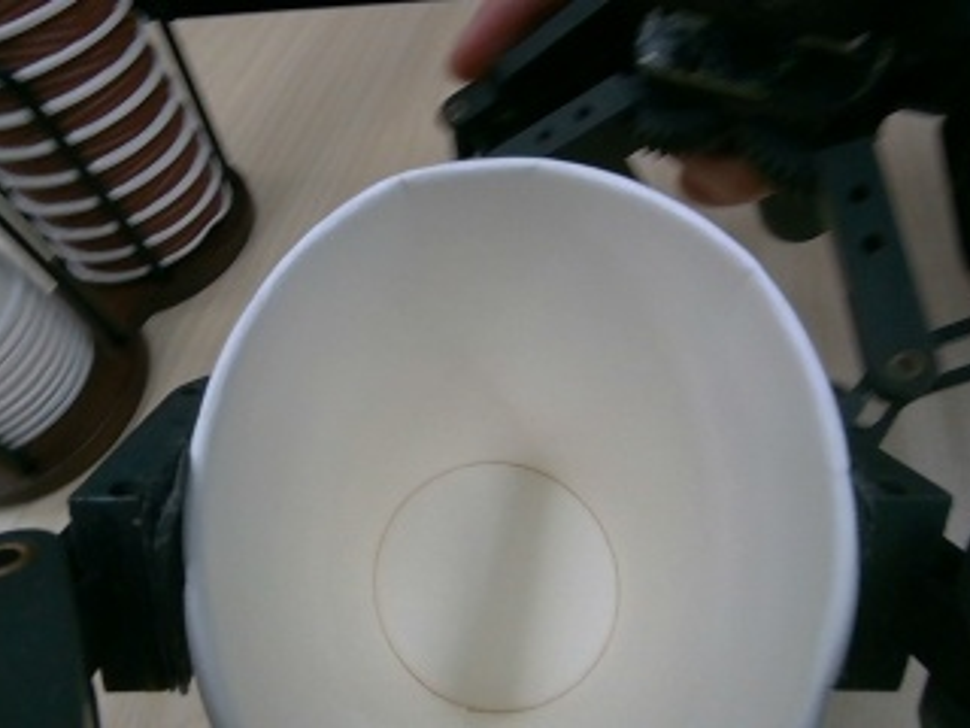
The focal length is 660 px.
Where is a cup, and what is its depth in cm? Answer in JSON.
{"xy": [522, 456], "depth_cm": 12.6}
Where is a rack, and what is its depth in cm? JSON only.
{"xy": [86, 411], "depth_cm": 27.2}
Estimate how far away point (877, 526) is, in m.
0.066
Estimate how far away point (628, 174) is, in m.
0.163
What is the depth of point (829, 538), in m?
0.067
